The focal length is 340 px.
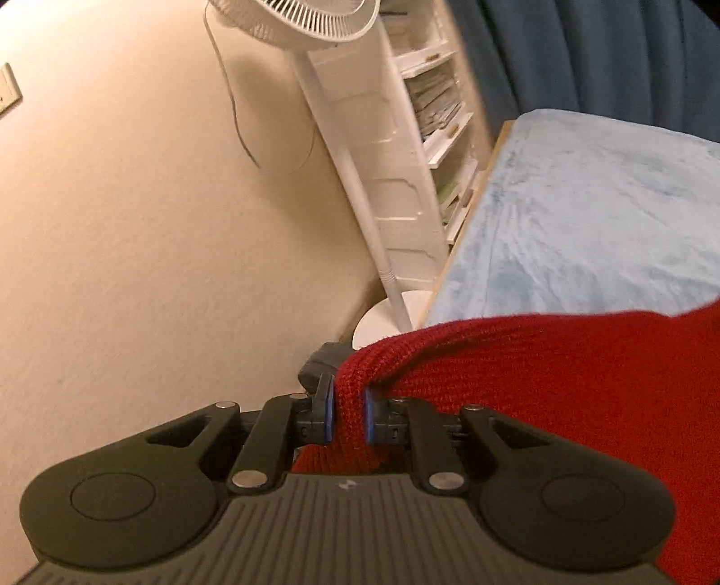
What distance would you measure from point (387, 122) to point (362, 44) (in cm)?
18.9

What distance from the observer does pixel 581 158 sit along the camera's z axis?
60.9cm

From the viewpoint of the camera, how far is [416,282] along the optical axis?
100.6cm

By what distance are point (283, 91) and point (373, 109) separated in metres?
0.231

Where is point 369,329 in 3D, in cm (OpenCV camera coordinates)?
(5.8, 8.3, 100.6)

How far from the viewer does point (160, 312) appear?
0.573 metres

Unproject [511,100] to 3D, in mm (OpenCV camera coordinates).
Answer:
(513, -637, 828)

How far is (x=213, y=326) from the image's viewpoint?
678mm

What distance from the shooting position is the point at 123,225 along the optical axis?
1.581 feet

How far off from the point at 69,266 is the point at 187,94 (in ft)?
1.277

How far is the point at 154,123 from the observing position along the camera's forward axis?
473 millimetres

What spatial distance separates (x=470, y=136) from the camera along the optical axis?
3.331 feet

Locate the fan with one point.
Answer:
(348, 169)

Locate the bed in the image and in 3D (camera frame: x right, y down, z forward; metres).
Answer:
(585, 216), at (0.424, -0.152, 0.478)

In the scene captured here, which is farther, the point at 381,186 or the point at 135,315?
the point at 381,186

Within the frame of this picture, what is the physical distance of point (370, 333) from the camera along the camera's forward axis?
39.21 inches

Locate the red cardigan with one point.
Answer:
[563,374]

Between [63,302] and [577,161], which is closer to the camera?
[63,302]

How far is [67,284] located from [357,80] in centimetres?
68.5

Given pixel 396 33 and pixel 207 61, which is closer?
pixel 207 61
